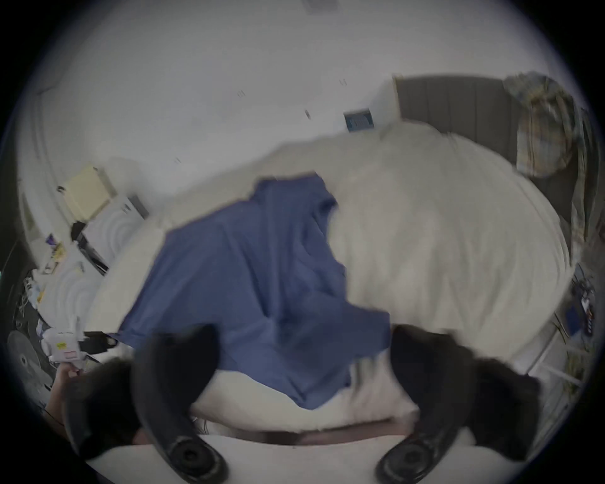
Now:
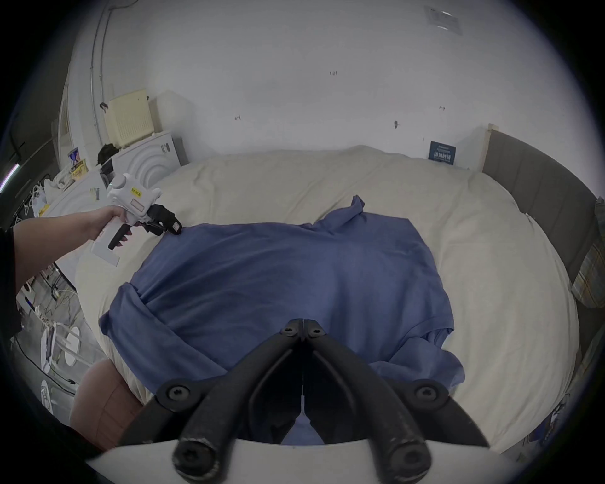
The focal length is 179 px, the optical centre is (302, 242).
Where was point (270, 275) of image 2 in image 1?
[214, 259]
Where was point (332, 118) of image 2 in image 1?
[252, 131]
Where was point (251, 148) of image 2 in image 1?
[197, 182]
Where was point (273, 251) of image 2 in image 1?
[215, 245]
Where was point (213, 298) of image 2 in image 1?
[183, 289]
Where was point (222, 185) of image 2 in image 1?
[179, 219]
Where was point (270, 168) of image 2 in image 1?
[211, 192]
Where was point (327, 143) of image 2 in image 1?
[256, 153]
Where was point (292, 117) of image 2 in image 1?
[220, 143]
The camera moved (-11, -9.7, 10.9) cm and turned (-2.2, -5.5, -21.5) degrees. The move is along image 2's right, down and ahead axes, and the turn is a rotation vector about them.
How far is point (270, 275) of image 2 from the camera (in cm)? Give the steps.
In image 1: (214, 259)
Lens distortion: too large to triangulate
Estimated depth ≈ 28.0 cm
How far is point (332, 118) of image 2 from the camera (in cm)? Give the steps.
In image 1: (252, 131)
Lens distortion: too large to triangulate
Estimated depth ≈ 84.1 cm
